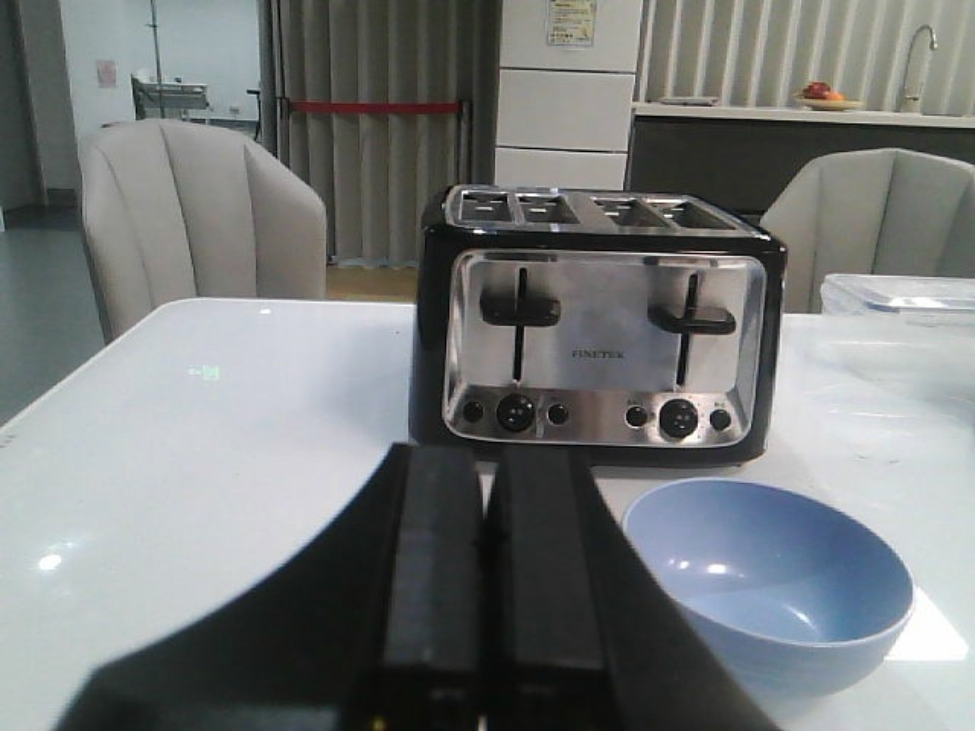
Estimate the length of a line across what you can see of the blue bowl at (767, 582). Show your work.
Real size ≈ 13.1 cm
Opposite edges: (702, 478), (865, 675)
Size in pixels = √((865 − 702)² + (675 − 478)²) = 256 px
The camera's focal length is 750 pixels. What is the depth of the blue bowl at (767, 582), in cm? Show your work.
Distance from the camera = focal length × real size ÷ size in pixels = 750 × 13.1 ÷ 256 = 38.4 cm
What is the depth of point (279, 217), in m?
1.602
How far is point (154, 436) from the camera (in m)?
0.570
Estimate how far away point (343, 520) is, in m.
0.095
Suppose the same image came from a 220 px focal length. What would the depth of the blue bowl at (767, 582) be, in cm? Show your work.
Distance from the camera = focal length × real size ÷ size in pixels = 220 × 13.1 ÷ 256 = 11.3 cm
